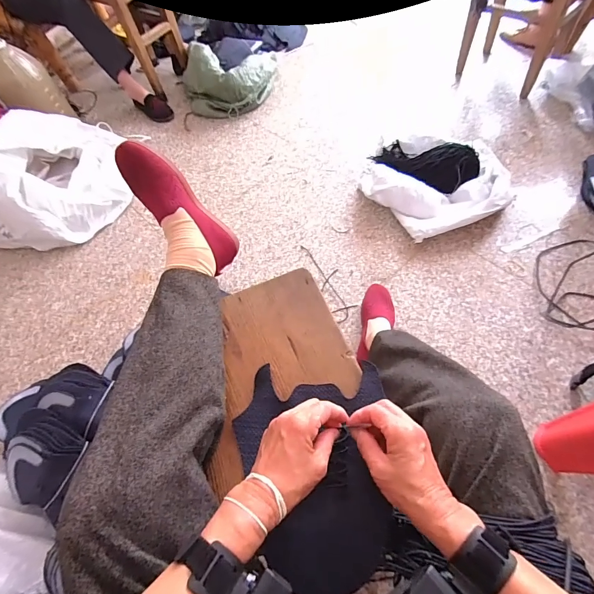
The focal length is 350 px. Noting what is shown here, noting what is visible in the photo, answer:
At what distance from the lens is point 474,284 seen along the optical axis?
974mm

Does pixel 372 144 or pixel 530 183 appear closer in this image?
pixel 530 183

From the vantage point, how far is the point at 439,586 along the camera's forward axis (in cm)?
29.1

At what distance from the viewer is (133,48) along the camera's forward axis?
1.327 m

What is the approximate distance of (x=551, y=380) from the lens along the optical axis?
2.712 ft

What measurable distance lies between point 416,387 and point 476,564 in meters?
0.314

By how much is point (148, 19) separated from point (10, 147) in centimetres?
74.7

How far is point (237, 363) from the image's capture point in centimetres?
49.5

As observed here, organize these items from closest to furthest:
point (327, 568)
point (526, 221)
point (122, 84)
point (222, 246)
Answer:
point (327, 568) → point (222, 246) → point (526, 221) → point (122, 84)

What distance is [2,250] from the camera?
1156mm

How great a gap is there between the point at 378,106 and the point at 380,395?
1.309m

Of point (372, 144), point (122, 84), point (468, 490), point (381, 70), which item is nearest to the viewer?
point (468, 490)

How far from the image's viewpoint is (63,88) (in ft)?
5.067

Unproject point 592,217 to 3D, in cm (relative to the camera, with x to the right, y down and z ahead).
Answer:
(87.2, -23.5, 104.1)

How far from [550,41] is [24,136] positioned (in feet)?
5.739

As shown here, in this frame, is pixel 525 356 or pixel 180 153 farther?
pixel 180 153

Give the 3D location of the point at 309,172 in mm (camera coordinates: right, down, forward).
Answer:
(43, -437, 1241)

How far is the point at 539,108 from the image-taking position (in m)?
1.291

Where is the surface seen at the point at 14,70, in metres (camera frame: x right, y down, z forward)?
(-0.945, -0.760, 1.182)

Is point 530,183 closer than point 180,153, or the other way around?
point 530,183

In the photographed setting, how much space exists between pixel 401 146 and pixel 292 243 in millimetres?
507

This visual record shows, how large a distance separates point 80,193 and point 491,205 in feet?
4.141

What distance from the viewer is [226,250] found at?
1.954 feet
